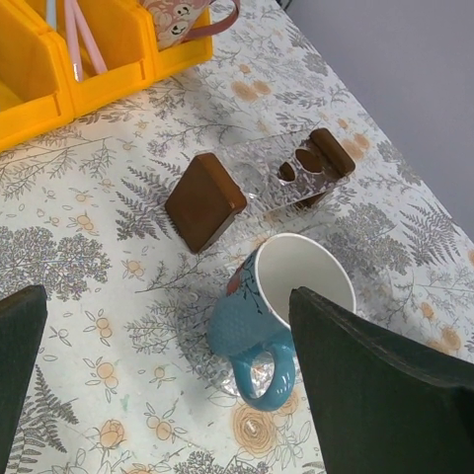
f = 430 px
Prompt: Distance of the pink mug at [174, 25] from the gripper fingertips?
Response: 0.412 m

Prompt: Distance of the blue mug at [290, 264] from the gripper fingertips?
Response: 0.199 m

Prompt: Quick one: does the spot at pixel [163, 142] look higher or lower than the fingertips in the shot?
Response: higher

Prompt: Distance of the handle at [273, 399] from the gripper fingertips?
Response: 0.151 m

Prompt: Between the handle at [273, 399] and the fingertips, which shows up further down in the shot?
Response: the handle at [273, 399]

